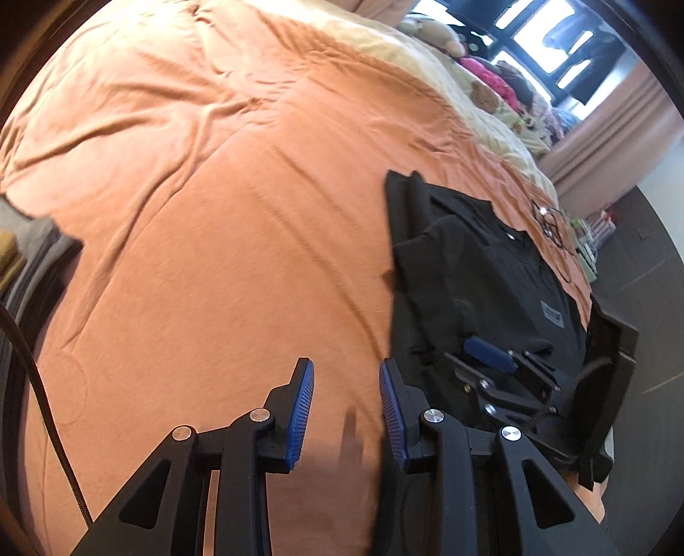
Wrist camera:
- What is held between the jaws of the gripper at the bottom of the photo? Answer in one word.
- Nothing
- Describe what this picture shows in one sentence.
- A robot gripper with open jaws is over a bed with an orange cover, where a dark garment is laid out near a second gripper on the right.
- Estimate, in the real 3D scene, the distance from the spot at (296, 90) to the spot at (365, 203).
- 11.6 inches
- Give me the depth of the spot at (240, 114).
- 10.7 inches
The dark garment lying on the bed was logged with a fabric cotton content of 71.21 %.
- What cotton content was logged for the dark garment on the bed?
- The logged cotton content of the dark garment was 71.21 %.
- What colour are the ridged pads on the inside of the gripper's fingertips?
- Blue
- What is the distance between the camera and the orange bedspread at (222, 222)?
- 7.8 inches
